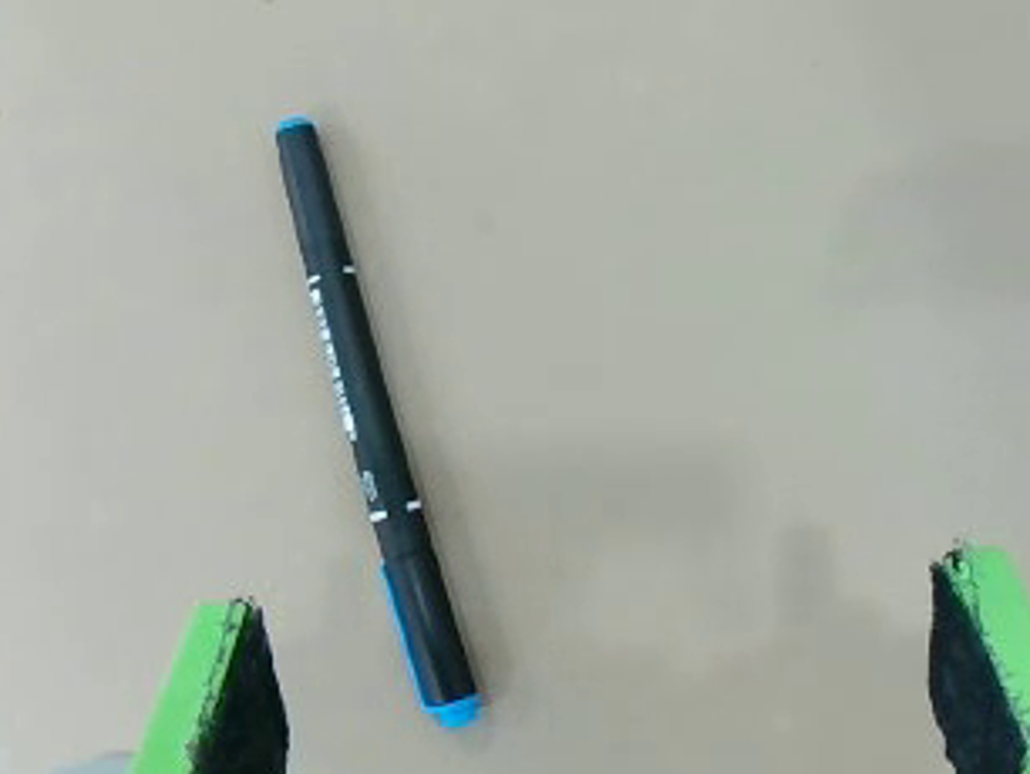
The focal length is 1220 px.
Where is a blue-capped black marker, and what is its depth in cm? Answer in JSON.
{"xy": [419, 590], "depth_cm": 23.9}
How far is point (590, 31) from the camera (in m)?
0.25
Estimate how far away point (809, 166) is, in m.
0.24
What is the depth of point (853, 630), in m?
0.23
